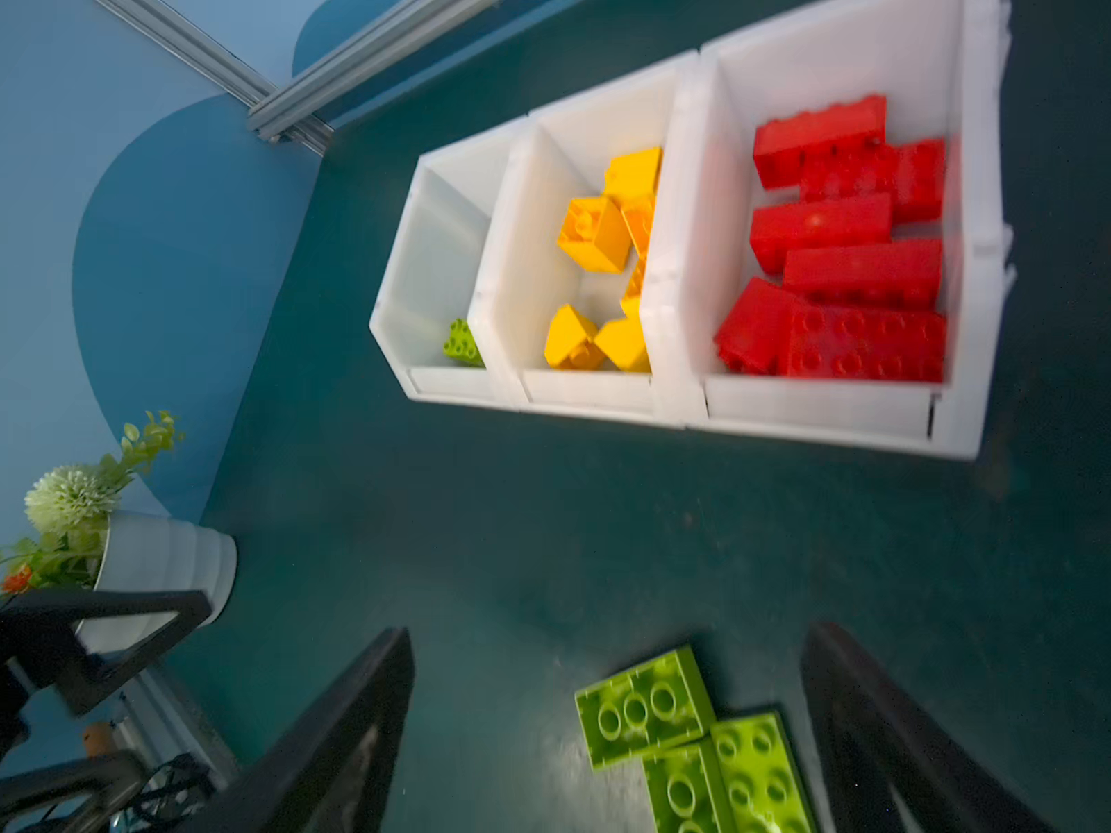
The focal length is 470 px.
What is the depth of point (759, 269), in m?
0.264
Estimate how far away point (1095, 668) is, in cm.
16.7
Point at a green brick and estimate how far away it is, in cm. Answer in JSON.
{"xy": [690, 805], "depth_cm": 20.8}
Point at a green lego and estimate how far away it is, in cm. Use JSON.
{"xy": [648, 709], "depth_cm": 22.7}
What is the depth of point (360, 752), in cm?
7.9
